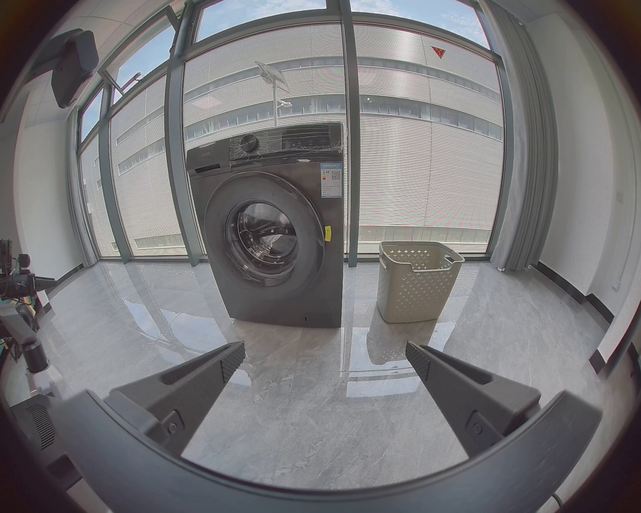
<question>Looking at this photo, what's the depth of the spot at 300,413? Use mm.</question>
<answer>450mm.</answer>
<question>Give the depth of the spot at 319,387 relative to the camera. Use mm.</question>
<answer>538mm.</answer>
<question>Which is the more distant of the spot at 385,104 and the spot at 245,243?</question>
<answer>The spot at 385,104.</answer>
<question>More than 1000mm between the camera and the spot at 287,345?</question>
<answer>No.</answer>
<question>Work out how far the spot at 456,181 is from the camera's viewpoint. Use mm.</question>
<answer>1106mm.</answer>
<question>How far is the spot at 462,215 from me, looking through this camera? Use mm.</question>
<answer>1226mm.</answer>
